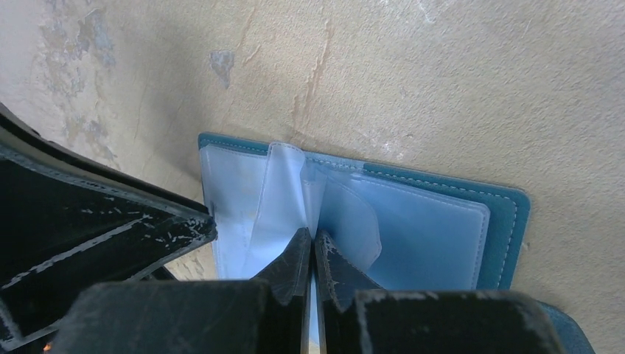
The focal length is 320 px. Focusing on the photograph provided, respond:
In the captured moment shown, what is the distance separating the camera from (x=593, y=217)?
0.313 feet

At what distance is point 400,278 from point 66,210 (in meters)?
0.13

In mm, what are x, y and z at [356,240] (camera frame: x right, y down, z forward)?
(16, 25, 139)

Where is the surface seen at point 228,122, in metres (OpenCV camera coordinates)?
(-0.047, -0.031, 0.165)

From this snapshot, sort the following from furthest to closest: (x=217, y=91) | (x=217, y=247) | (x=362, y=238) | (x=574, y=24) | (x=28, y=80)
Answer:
(x=28, y=80) → (x=217, y=247) → (x=217, y=91) → (x=362, y=238) → (x=574, y=24)

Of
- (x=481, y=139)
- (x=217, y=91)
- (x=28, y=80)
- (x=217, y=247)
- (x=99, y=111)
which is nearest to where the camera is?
(x=481, y=139)

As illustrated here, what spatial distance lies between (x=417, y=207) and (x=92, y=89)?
0.794 feet

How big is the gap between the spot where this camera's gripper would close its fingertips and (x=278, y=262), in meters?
0.05

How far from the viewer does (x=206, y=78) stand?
0.16m

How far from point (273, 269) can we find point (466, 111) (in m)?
0.08

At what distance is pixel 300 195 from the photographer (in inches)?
5.84

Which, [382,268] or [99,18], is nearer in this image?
[382,268]

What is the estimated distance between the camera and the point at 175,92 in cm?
18.1

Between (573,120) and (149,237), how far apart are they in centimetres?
16.1

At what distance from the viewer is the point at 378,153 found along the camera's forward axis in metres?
0.13

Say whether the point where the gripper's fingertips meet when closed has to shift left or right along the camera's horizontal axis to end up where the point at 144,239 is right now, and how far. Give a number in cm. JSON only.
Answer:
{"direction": "left", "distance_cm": 7.4}

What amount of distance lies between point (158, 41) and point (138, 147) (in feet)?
0.27

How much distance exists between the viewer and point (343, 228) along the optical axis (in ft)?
0.46

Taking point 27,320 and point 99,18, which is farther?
point 99,18

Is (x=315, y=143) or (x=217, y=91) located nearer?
(x=315, y=143)

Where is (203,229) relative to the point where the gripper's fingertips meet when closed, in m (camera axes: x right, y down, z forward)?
(-0.054, -0.003, 0.007)

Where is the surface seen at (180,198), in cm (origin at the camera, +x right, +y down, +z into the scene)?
(-6.9, 0.8, 16.0)

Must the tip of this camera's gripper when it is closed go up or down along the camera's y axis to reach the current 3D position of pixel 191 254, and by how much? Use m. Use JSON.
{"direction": "down", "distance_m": 0.026}

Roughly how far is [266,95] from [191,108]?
57 millimetres

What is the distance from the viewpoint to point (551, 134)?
94 mm

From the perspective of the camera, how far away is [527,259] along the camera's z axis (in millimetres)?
109

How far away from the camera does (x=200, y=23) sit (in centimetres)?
15.4
